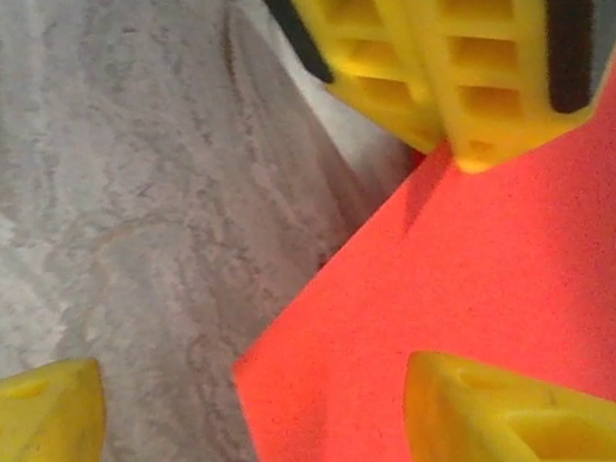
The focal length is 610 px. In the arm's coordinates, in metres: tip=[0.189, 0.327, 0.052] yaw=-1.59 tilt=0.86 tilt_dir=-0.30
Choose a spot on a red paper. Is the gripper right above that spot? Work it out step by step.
Red paper: at (558, 264)
Going straight down, the gripper lands at: (201, 388)
Gap right in the image ≈ 0.085 m
Gap up in the image ≈ 0.028 m
Image right, in the arm's axes = (cos(yaw), sin(yaw)) = (cos(-1.59), sin(-1.59)) = (-0.019, -1.000)
Image up, in the arm's axes = (-sin(yaw), cos(yaw)) = (1.000, -0.019)
Move = gap right × image right + gap up × image up = 0.085 × (-0.019, -1.000) + 0.028 × (1.000, -0.019) = (0.026, -0.086) m
New position = tip + move = (0.189, 0.327) + (0.026, -0.086) = (0.215, 0.241) m
Length of the move = √(0.026² + (-0.086)²) = 0.090 m
Lined up (within 0.02 m)? 0.090 ≥ 0.02, so no
